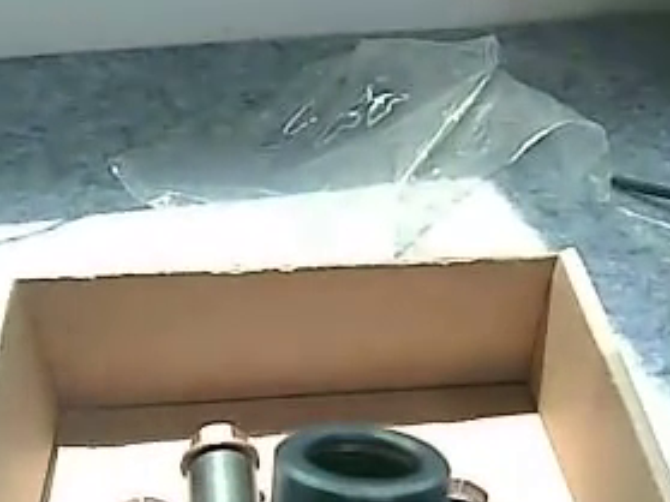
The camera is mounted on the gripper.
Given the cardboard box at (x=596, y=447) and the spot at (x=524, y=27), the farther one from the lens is the spot at (x=524, y=27).
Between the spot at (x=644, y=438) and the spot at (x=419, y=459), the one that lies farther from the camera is the spot at (x=644, y=438).
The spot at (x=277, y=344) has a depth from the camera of 30 cm.
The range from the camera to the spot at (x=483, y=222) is 39 cm.
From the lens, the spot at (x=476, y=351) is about 31 cm away.
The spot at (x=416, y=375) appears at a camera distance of 31 cm.
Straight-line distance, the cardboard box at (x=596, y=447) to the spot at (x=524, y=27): 29 cm.
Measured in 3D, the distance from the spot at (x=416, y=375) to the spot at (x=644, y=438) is 9 cm.
